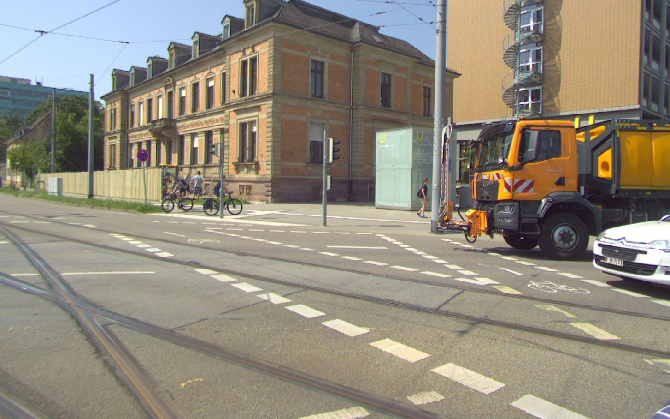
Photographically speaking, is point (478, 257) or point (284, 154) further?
point (284, 154)

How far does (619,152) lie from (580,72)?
35.9 metres

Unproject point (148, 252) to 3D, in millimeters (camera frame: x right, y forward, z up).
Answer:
(-3738, 8957, -825)

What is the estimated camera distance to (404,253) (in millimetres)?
10143

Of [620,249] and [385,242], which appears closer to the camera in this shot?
[620,249]

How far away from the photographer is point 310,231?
1471 cm

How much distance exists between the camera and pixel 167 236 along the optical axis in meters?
11.4

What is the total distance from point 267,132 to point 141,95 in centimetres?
2512

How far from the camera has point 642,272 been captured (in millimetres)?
6773

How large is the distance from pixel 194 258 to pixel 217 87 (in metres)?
28.7

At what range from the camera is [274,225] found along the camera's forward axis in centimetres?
1656

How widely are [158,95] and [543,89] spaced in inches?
1450

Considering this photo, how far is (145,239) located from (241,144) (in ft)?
68.9

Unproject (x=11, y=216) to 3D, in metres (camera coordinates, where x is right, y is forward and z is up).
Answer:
(-11.79, 15.97, -0.26)

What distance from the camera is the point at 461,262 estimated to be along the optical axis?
29.6 ft

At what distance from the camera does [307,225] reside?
16737 millimetres

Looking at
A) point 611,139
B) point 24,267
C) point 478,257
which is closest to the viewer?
point 24,267

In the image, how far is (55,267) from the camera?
724 cm

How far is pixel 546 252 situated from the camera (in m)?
11.3

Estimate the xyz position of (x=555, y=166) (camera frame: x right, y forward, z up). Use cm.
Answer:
(481, 1033, 92)

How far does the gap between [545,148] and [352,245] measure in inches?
193

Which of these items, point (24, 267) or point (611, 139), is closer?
point (24, 267)

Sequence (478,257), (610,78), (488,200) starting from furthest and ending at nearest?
(610,78) → (488,200) → (478,257)
